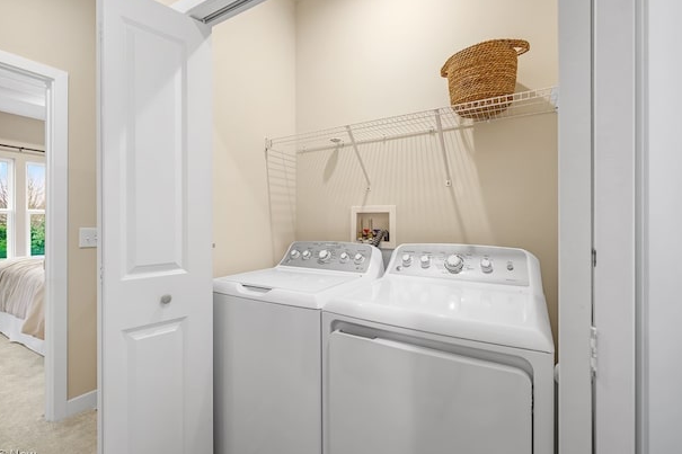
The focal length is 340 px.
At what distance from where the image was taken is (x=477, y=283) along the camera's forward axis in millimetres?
1454

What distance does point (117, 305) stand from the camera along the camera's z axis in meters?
1.13

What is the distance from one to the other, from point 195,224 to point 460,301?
1.06 m

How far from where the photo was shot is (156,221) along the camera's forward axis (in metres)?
1.24

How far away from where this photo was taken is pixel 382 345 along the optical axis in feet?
3.47

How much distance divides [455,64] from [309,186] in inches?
45.5

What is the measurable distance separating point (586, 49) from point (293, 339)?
1162mm

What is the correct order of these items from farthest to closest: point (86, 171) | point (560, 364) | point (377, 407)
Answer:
point (86, 171) → point (377, 407) → point (560, 364)

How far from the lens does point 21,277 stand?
3154 millimetres

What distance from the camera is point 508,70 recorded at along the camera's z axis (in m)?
1.49

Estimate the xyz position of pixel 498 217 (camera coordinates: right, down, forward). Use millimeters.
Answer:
(793, -45, 1712)

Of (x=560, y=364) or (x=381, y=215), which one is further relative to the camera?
(x=381, y=215)

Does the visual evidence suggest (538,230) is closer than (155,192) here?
No

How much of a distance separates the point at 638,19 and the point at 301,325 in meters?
1.17

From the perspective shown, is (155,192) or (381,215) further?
(381,215)

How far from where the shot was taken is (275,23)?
2229 millimetres

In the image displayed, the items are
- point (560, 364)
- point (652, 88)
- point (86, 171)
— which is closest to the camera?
point (652, 88)

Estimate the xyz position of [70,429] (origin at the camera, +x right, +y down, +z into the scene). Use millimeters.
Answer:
(-1519, 1139, 1856)

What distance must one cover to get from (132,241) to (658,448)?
4.70 feet

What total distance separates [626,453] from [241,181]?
185 centimetres

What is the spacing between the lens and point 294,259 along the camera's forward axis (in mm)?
2008

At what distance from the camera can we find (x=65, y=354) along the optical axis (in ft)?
6.40

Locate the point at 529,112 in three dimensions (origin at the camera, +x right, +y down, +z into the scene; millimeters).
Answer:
(903, -552, 1640)
